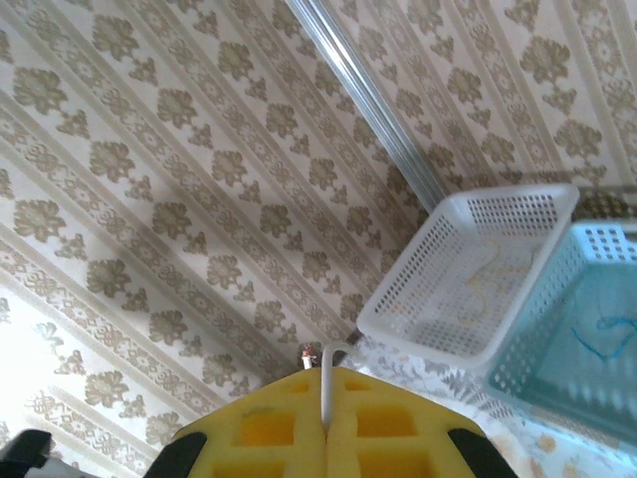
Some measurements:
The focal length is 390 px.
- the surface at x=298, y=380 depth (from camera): 0.083 meters
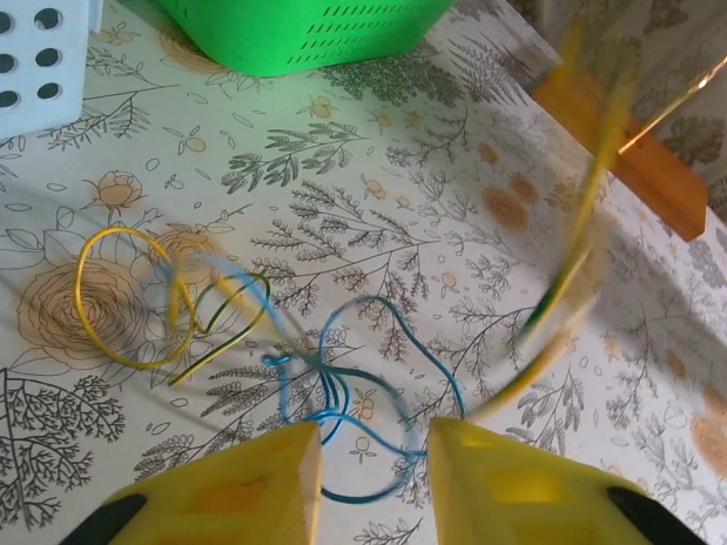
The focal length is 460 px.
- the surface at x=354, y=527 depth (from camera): 0.162 meters
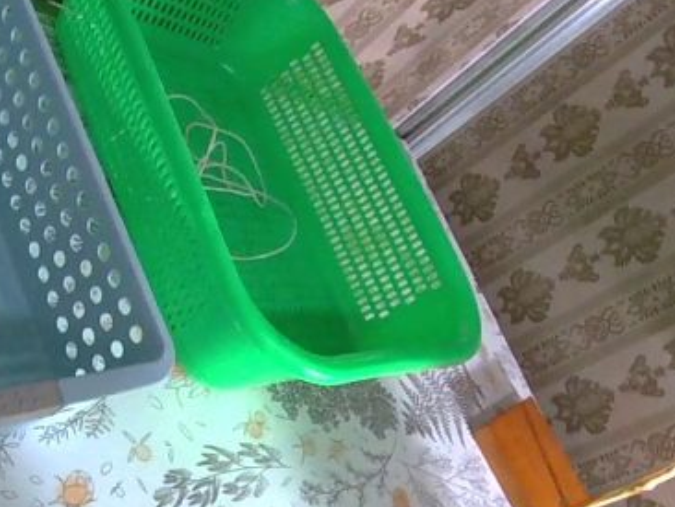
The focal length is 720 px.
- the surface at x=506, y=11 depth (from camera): 0.839 meters
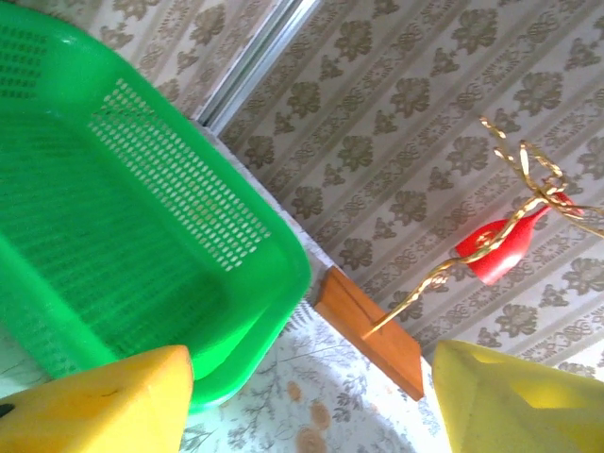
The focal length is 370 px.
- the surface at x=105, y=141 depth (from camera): 0.420 meters
